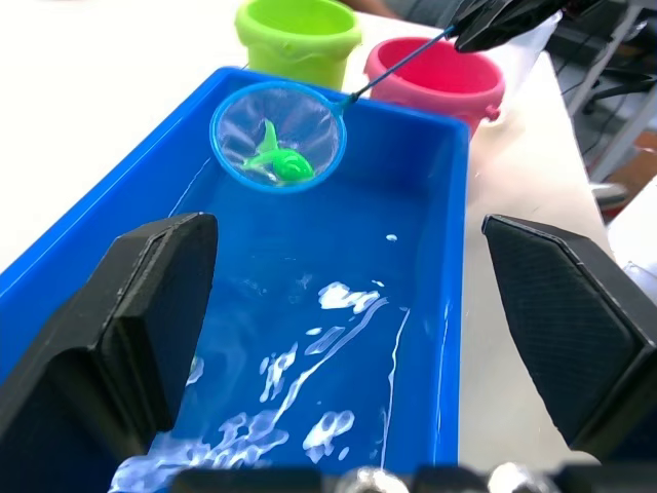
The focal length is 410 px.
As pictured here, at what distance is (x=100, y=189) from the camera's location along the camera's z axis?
19.8cm

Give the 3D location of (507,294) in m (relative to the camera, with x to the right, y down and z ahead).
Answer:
(0.040, 0.011, 0.089)

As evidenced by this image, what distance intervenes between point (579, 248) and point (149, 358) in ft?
0.246

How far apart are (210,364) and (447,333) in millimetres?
124

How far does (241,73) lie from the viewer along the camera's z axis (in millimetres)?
289

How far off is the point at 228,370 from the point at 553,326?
0.175 metres

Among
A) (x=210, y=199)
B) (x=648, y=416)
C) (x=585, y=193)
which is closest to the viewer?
(x=648, y=416)

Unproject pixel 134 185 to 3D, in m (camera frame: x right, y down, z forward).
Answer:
(-0.107, -0.034, 0.218)

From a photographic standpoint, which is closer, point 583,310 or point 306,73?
point 583,310

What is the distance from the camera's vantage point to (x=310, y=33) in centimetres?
40.9

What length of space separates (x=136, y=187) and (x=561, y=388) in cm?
21.9

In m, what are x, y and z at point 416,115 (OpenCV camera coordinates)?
(0.063, -0.093, 0.283)

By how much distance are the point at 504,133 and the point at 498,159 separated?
5.8cm

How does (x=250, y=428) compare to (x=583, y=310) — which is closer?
(x=583, y=310)

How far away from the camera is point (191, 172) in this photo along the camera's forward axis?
272mm

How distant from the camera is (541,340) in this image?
0.075 meters

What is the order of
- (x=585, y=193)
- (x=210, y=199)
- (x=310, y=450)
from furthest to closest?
1. (x=585, y=193)
2. (x=210, y=199)
3. (x=310, y=450)

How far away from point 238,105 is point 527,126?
0.359 meters

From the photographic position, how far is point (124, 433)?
0.063 meters

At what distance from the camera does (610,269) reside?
2.59 inches

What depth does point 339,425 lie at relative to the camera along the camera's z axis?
19.8 centimetres

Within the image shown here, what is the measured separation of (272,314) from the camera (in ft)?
0.773

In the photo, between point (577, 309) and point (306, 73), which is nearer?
point (577, 309)
